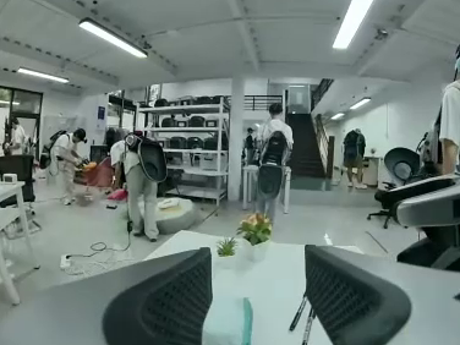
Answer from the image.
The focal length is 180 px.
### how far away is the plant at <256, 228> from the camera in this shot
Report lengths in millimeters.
About 532 millimeters from the camera.

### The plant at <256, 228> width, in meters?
I'd put it at 0.092 meters.

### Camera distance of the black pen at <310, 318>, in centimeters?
Somewhere near 31.4 centimeters.

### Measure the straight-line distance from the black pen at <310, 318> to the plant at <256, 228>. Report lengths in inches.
roughly 11.0 inches

